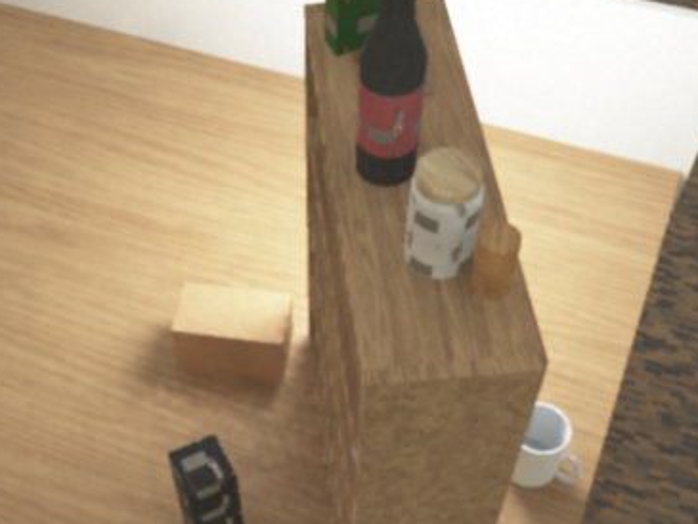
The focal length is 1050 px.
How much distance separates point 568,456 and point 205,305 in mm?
586

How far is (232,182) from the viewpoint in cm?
194.0

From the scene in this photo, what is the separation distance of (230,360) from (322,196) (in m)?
0.48

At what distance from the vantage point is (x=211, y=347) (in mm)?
1630

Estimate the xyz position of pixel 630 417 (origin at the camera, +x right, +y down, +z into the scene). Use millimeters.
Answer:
(608, 342, 2356)

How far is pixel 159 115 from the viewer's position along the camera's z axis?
2050 millimetres

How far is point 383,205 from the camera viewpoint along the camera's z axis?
1.03 metres

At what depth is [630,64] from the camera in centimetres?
184.5

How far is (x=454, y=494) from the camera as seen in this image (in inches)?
42.75

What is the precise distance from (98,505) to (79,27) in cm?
111.8

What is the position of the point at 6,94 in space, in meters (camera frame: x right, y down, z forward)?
(-0.684, -0.336, 2.084)

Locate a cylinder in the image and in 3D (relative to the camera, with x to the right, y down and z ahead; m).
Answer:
[496,261], at (0.124, 0.000, 0.920)

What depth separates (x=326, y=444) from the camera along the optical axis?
1.58 metres

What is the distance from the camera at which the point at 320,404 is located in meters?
1.62

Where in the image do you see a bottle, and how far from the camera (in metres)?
[392, 79], 0.945 metres

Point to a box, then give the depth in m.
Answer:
[352,6], 1.128 m
